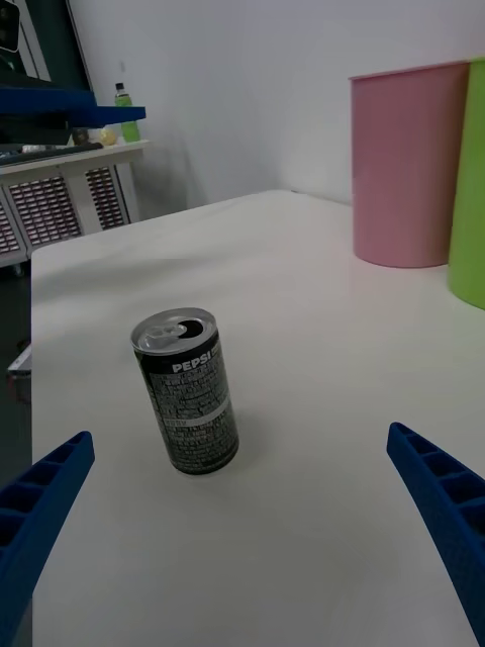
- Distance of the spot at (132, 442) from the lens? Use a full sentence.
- The spot at (132, 442) sits 0.304 m from the camera.
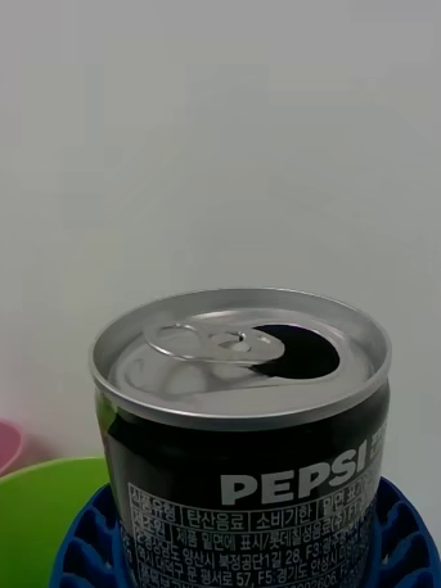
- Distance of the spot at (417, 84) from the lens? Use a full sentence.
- The spot at (417, 84) sits 0.242 m from the camera.
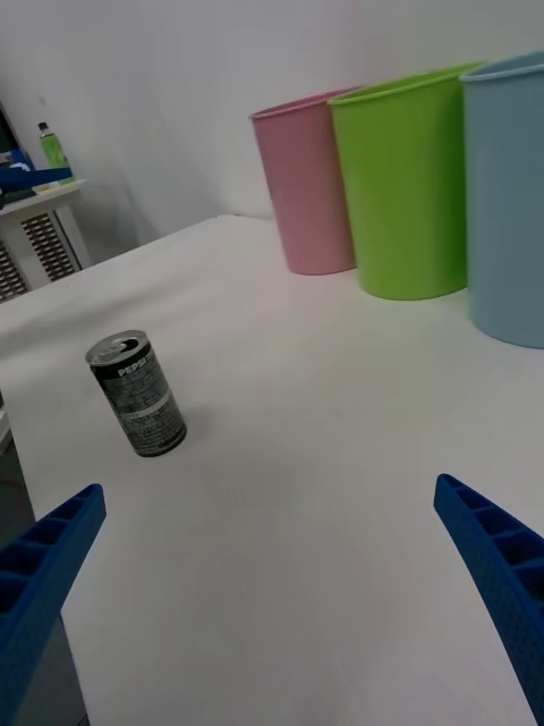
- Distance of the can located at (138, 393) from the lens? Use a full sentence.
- The can located at (138, 393) sits 0.357 m from the camera.
